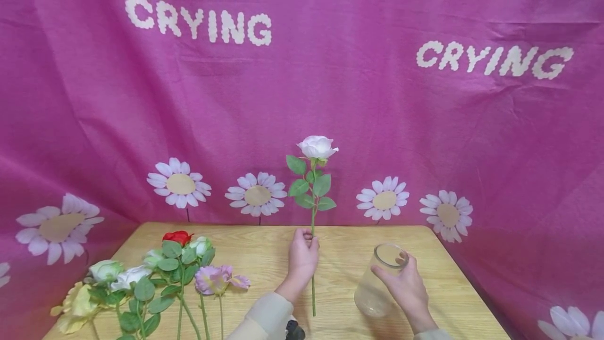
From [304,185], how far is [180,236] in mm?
432

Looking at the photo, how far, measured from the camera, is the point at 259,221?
788mm

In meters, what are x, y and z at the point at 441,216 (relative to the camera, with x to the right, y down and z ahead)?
(0.459, 0.163, 0.758)

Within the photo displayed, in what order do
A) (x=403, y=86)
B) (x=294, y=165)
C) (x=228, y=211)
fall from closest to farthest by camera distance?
(x=294, y=165) < (x=403, y=86) < (x=228, y=211)

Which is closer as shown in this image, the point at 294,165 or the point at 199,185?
the point at 294,165

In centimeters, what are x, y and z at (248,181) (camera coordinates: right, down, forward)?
(-14.5, 3.8, 69.2)

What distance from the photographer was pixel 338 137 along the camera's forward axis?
621mm

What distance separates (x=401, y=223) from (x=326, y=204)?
1.386 ft

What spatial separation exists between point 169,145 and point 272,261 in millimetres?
450

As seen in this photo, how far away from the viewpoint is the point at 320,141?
0.512 m

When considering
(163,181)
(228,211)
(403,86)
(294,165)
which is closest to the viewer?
(294,165)

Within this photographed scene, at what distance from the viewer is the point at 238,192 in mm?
693

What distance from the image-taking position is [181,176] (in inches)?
26.42

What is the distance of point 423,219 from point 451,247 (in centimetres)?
12.1

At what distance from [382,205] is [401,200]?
6.7 cm

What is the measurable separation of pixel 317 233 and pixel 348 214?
12.5 centimetres

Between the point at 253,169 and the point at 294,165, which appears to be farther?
the point at 253,169

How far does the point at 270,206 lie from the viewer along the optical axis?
2.484 feet

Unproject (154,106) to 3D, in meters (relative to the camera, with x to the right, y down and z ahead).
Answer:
(-0.330, -0.163, 0.543)

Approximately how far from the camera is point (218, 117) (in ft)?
1.884

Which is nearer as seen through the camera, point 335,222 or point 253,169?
point 253,169

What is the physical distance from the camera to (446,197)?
72.0 cm

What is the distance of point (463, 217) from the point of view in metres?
0.672
